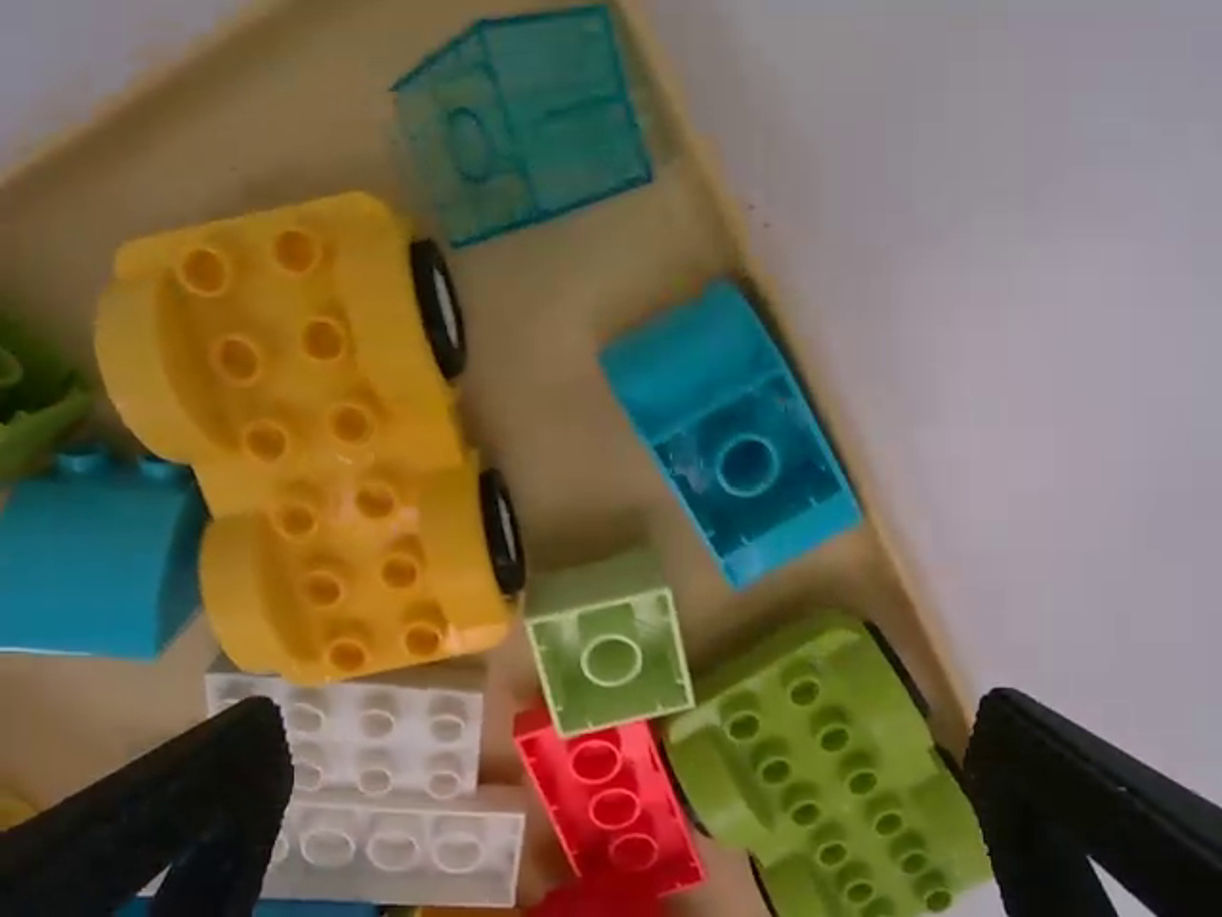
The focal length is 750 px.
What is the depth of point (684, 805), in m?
0.193
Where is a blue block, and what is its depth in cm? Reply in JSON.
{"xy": [736, 436], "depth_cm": 15.3}
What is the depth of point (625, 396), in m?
0.151
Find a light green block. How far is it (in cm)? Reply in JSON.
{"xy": [611, 656], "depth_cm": 16.9}
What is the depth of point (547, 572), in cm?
17.8
